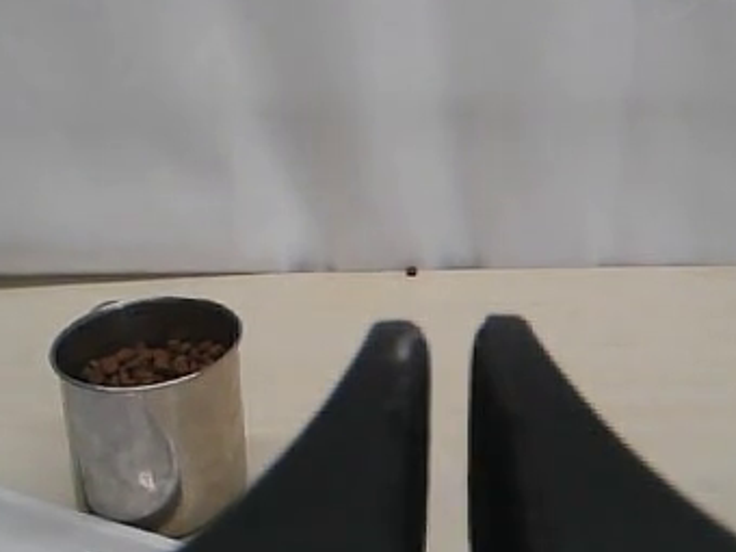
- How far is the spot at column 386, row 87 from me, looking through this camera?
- 0.68m
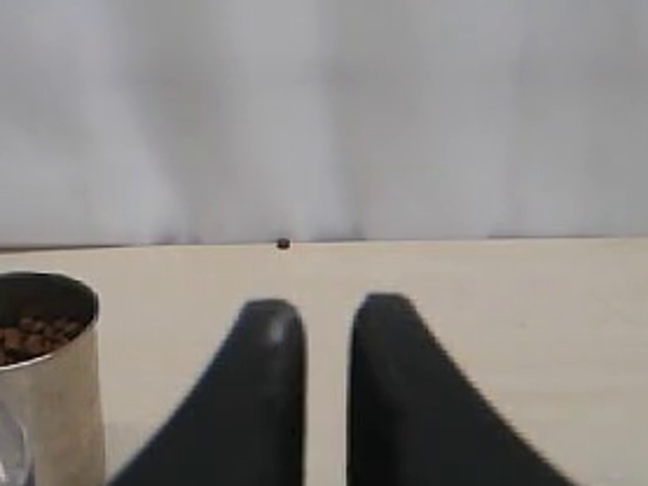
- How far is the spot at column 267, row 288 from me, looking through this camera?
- 0.67m
